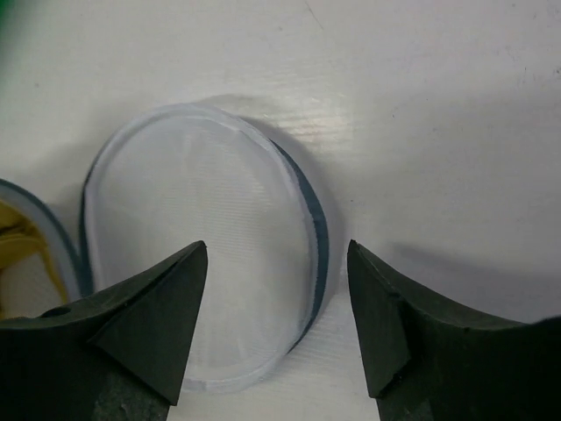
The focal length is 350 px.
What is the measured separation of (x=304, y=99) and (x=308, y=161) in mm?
33

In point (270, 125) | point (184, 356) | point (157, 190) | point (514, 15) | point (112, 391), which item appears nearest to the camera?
point (112, 391)

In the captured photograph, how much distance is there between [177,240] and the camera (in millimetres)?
220

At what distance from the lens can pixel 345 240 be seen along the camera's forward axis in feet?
0.590

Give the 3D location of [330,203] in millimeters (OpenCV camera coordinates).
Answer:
(22, -3, 181)

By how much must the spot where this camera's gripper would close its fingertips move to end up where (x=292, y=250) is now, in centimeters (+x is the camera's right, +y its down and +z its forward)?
(0.8, 0.5, 4.2)

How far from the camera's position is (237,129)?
197 mm

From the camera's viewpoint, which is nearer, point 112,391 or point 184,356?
point 112,391

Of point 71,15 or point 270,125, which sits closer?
point 270,125

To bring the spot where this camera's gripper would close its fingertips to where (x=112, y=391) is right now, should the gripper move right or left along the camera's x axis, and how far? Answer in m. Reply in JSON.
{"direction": "left", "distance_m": 0.032}

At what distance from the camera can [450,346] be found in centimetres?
5.4

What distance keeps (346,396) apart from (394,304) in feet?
0.428

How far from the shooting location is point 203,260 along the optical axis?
146mm

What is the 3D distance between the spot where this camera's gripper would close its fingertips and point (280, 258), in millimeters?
46

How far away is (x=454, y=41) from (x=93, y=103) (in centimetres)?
22.6

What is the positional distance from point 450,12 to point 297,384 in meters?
0.206

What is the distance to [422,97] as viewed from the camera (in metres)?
0.161

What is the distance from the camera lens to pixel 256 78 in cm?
19.1

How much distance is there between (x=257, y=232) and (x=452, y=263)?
0.103 metres

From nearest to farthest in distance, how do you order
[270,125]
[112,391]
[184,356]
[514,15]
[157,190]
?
[112,391]
[184,356]
[514,15]
[270,125]
[157,190]

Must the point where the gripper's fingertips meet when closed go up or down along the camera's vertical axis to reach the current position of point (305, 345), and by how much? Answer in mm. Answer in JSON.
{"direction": "down", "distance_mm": 58}

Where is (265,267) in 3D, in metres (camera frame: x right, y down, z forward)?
(-0.013, 0.033, 0.198)

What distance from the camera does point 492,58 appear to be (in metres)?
0.149

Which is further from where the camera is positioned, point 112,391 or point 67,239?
point 67,239

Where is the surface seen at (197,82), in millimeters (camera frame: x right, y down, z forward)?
(-54, -76, 205)

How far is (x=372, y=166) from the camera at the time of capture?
17.2 centimetres

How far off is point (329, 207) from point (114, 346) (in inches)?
5.01
